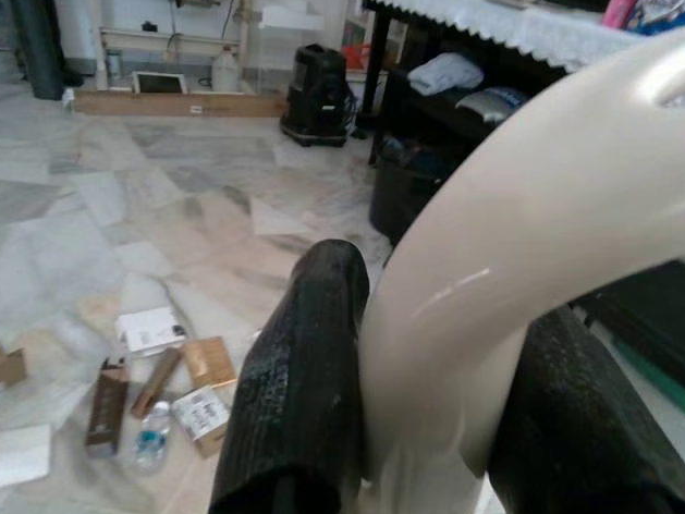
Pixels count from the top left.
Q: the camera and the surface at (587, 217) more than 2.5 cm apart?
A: yes
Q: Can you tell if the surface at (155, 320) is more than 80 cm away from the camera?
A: yes
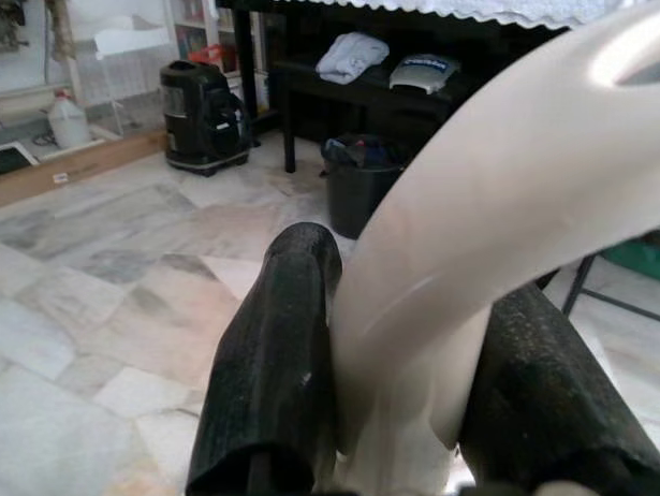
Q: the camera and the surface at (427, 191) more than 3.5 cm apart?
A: yes
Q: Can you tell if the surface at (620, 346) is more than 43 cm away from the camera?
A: yes
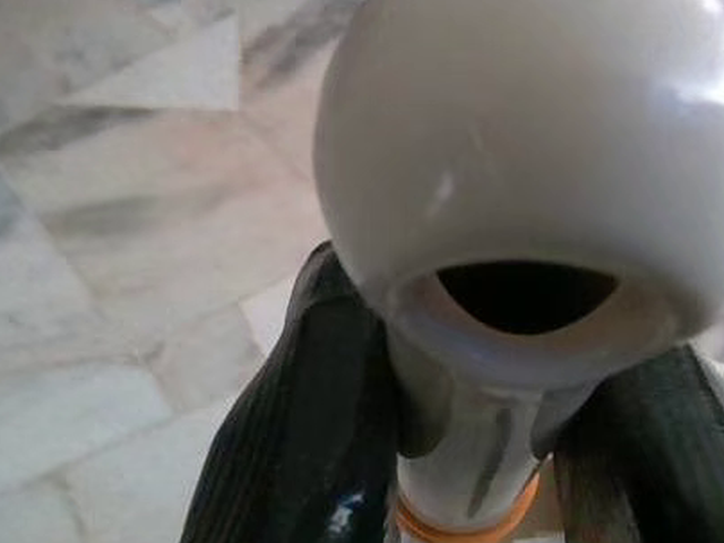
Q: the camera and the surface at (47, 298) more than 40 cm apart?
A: yes
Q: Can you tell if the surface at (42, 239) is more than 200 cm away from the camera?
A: no
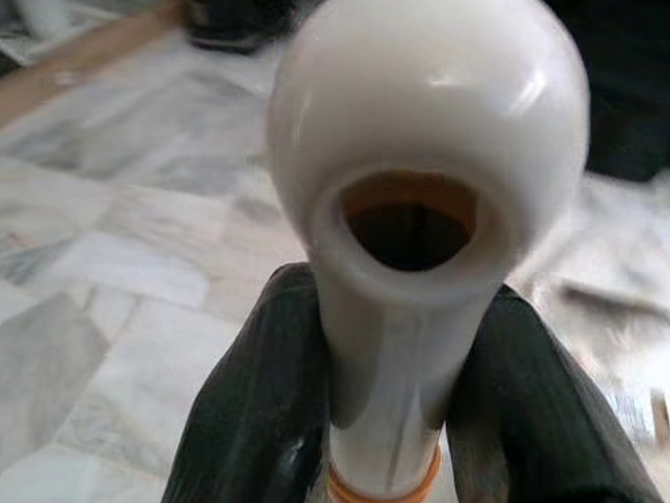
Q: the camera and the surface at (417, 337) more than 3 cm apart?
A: yes
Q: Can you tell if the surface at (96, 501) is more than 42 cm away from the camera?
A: yes
